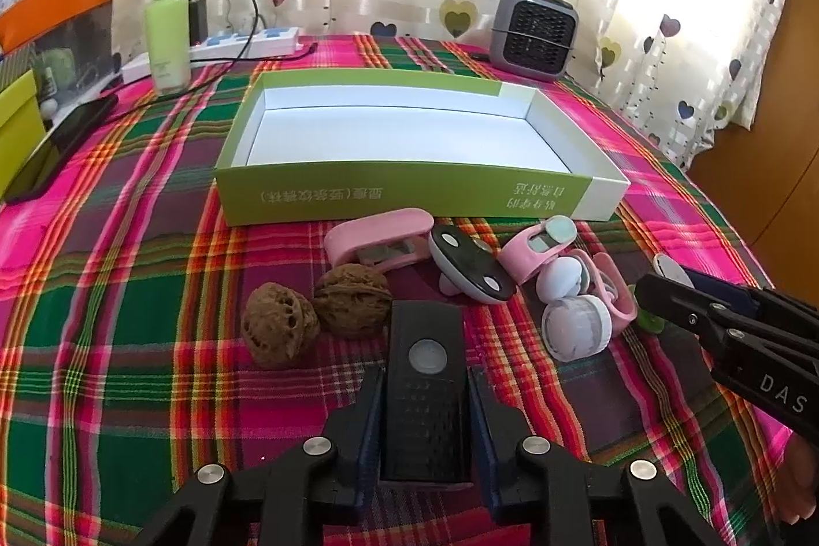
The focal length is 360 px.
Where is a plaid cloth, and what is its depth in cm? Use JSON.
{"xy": [166, 395], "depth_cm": 10.7}
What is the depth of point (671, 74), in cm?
62.5
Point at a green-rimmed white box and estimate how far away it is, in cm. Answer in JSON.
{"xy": [317, 143], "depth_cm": 21.9}
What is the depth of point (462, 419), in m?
0.105
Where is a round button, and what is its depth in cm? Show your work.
Location: (426, 357)
Edge pixels: (408, 356), (446, 356)
Apparent span = 446 - 408 = 38 px
Real span ~ 1.2 cm
Distance from the camera = focal length * real span / apparent span = 360 * 1.2 / 38 = 11.4 cm
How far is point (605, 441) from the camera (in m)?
0.126
